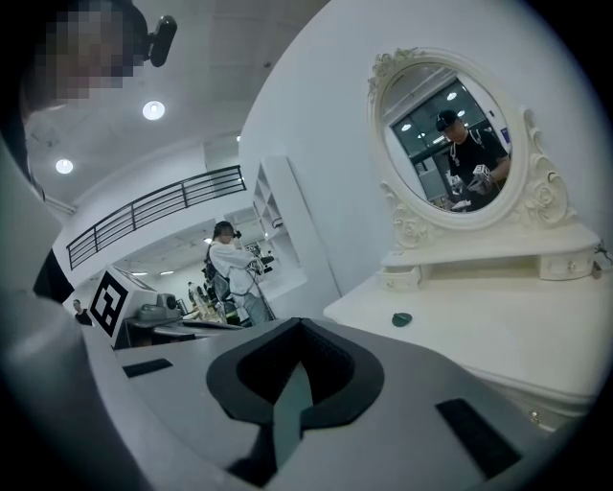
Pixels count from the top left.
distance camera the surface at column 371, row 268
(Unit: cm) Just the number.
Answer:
84.2
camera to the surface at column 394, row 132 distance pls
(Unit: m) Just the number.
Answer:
0.450
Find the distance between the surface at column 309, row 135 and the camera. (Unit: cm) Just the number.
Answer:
88.8
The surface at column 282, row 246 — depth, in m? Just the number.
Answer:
1.754
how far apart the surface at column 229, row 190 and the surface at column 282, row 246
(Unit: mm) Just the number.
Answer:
2712
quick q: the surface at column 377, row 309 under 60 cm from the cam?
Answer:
yes
